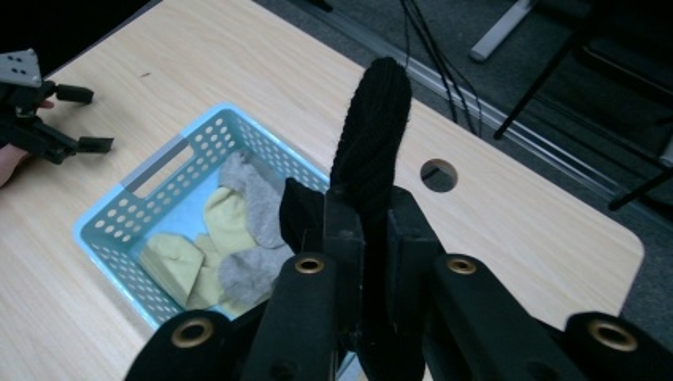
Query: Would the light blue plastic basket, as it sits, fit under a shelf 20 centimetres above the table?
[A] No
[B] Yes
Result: B
